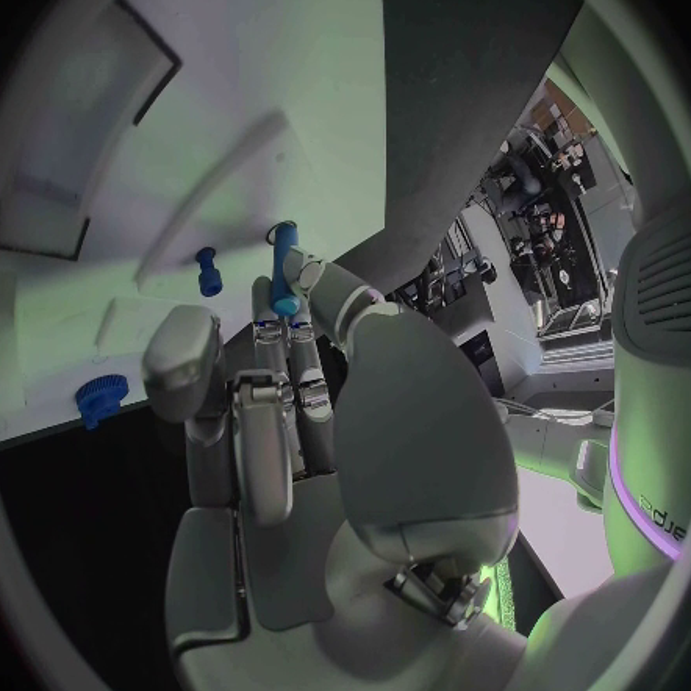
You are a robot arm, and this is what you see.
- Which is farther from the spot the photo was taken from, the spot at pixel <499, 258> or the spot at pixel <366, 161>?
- The spot at pixel <499, 258>.
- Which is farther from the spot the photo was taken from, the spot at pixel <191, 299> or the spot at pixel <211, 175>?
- The spot at pixel <191, 299>.
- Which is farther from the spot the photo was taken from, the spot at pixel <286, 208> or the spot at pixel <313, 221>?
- The spot at pixel <313, 221>.
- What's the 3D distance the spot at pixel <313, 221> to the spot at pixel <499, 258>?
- 3312 millimeters.
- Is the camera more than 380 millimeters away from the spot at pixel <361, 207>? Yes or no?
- No.
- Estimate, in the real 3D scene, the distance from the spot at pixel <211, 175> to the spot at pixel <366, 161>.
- 94 millimeters.
